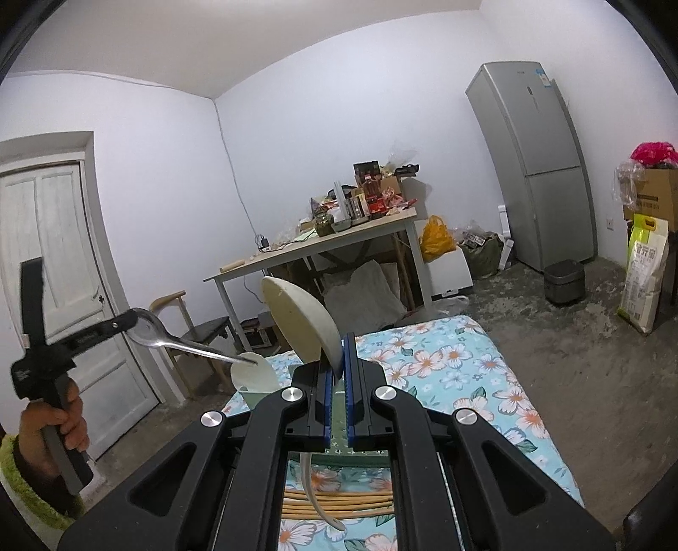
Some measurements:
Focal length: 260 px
Q1. Which of the cream rice paddle at (295,321) and the floral cloth at (466,373) is at the front, depth-wise?
A1. The cream rice paddle

Q2. What's the camera's distance to the fridge at (538,161) (centimeters)?
A2. 126 centimetres

Q3. how far away is the cluttered table at (321,241) from the camera in this shot
Answer in centimeters.
A3. 116 centimetres

Q4. which is nearer, point (122,191) or point (159,444)
A4. Point (159,444)

Q5. Compute the depth of point (265,102) in camera coordinates. Answer in centimeters.
A5. 225 centimetres

Q6. depth of point (434,248)
Answer in centimeters.
A6. 184 centimetres

